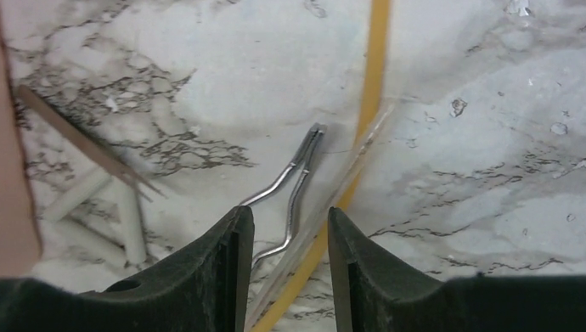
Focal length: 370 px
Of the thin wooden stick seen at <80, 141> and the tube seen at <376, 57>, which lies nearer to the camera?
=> the tube
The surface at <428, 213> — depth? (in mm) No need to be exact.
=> 173 millimetres
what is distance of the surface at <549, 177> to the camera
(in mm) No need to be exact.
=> 155 millimetres
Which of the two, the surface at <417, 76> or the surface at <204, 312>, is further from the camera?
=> the surface at <417, 76>
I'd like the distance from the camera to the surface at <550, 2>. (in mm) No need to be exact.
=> 143 millimetres
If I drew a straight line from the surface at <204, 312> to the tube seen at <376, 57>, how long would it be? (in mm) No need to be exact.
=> 132 millimetres
